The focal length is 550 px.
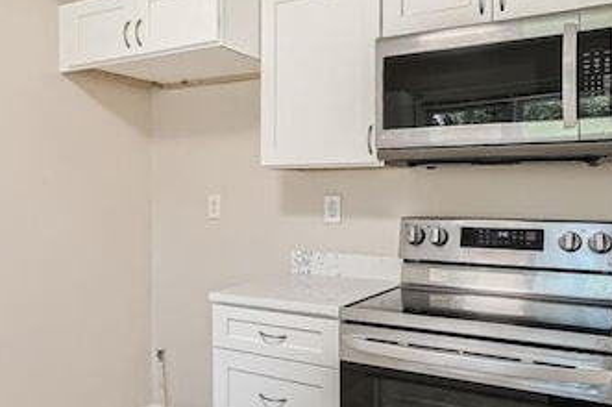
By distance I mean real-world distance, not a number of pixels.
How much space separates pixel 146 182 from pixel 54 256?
0.59 metres

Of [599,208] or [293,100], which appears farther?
[293,100]

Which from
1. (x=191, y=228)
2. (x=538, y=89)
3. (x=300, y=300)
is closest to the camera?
(x=538, y=89)

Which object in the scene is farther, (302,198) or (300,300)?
(302,198)

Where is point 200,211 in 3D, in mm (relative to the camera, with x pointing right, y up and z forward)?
(-500, -42, 2869)

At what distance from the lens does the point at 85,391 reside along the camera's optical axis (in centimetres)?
278

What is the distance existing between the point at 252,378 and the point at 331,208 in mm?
790

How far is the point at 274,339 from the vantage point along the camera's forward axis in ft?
6.28

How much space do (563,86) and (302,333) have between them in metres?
1.12

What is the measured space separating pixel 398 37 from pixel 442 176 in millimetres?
590

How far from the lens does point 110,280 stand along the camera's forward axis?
2.89m

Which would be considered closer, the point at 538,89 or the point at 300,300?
the point at 538,89

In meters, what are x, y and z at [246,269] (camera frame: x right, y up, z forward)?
(-0.26, -0.31, 2.71)

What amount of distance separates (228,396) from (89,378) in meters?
1.05

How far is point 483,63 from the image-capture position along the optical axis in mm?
1633

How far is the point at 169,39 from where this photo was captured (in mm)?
2265

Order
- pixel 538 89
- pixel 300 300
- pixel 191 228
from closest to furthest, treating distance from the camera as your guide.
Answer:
1. pixel 538 89
2. pixel 300 300
3. pixel 191 228

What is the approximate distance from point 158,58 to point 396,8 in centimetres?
102

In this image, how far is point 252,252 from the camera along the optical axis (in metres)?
2.68

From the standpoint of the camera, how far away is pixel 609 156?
60.6 inches

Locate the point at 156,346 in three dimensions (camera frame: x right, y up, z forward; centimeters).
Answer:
(-76, -75, 306)

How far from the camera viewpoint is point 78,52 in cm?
258

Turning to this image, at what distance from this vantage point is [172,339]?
300 centimetres
